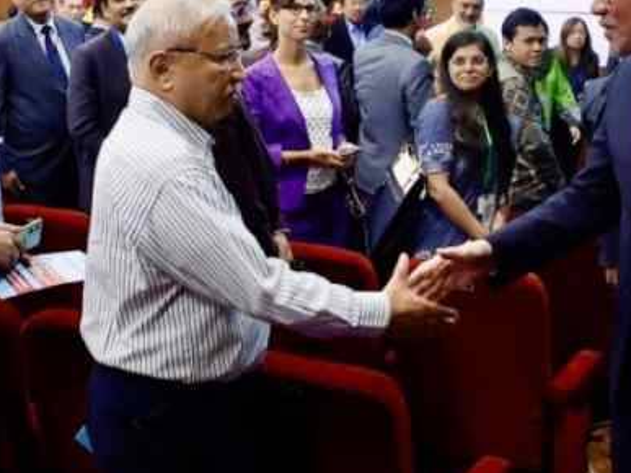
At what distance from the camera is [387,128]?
389 cm

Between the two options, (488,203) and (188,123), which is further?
(488,203)

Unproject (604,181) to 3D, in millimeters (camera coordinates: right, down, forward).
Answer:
(521, -100, 2012)

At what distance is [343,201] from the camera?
150 inches

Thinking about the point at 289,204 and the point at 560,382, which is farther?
the point at 289,204

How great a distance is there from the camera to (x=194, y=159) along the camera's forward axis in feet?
5.86

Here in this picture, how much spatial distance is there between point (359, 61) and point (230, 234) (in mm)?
2446

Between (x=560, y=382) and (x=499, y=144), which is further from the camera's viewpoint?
(x=499, y=144)

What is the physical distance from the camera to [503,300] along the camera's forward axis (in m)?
2.41

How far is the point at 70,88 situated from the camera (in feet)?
12.4

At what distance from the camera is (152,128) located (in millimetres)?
1799

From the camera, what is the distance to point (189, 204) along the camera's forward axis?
1736mm

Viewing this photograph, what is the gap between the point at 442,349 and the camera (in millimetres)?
2520

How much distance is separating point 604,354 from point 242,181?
3.71 feet

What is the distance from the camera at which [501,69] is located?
12.2 feet

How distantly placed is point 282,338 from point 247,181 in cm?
44

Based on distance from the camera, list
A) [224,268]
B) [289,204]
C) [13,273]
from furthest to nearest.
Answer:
[289,204]
[13,273]
[224,268]

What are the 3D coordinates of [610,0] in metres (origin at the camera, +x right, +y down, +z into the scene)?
(0.46, -0.37, 1.73)

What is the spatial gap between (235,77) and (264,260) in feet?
1.01

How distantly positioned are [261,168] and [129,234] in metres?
1.15

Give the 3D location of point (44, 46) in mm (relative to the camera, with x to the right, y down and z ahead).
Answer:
(-983, -701, 4428)

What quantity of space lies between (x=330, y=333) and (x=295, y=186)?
5.92 ft

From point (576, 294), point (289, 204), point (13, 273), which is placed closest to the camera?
point (13, 273)
